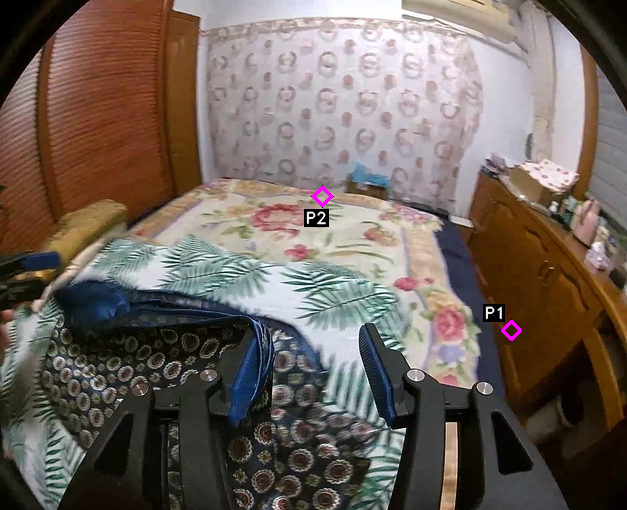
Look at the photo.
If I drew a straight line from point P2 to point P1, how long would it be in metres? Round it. ~1.31 meters.
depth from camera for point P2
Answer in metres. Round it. ~1.30 meters.
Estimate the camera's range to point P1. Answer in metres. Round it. ~0.99 meters.
